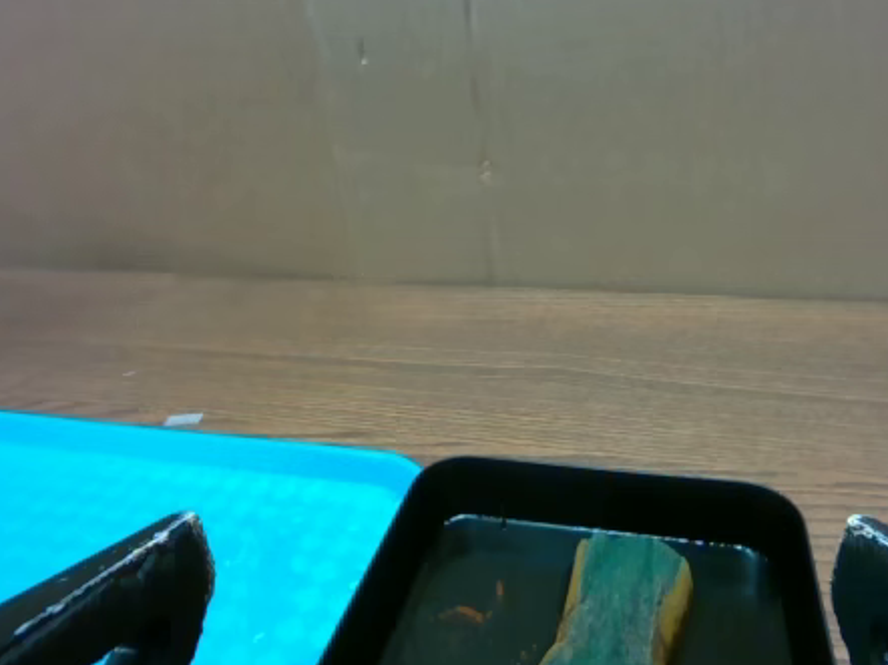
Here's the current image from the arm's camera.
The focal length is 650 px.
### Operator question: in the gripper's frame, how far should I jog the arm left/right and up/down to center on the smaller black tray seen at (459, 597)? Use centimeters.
3 to the left and 18 down

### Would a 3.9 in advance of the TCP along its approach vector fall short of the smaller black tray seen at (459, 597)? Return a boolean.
true

